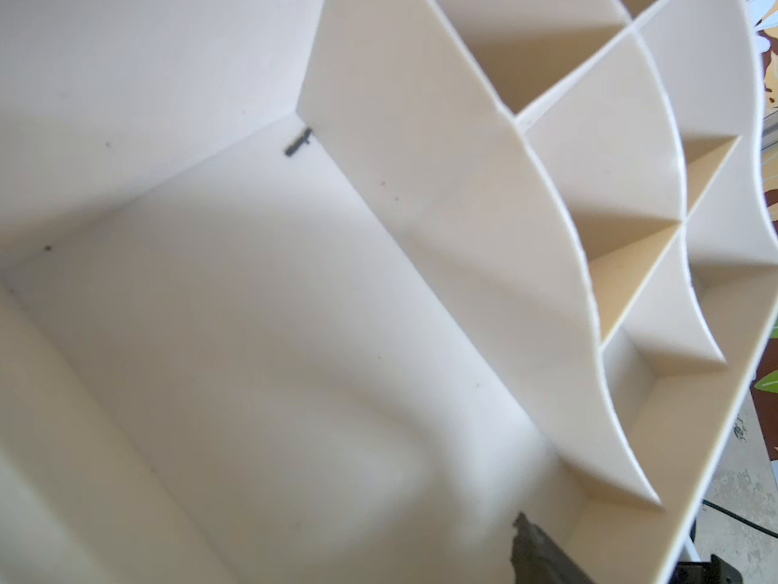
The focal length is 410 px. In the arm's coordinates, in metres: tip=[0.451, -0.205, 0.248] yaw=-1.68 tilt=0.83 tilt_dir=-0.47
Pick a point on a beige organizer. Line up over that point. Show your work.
Beige organizer: at (293, 376)
Where the gripper would land: (360, 549)
Gap right in the picture ≈ -0.018 m
Gap up in the picture ≈ 0.036 m
Picture right, in the arm's axes = (cos(yaw), sin(yaw)) = (cos(-1.68), sin(-1.68)) = (-0.109, -0.994)
Picture up, in the arm's axes = (-sin(yaw), cos(yaw)) = (0.994, -0.109)
Move = gap right * picture right + gap up * picture up = -0.018 * (-0.109, -0.994) + 0.036 * (0.994, -0.109) = (0.038, 0.014) m
New position = tip + move = (0.451, -0.205) + (0.038, 0.014) = (0.489, -0.191) m
Distance to move = sqrt(0.038^2 + 0.014^2) = 0.040 m
Lined up before the move (within 0.02 m)? 0.040 >= 0.02, so no
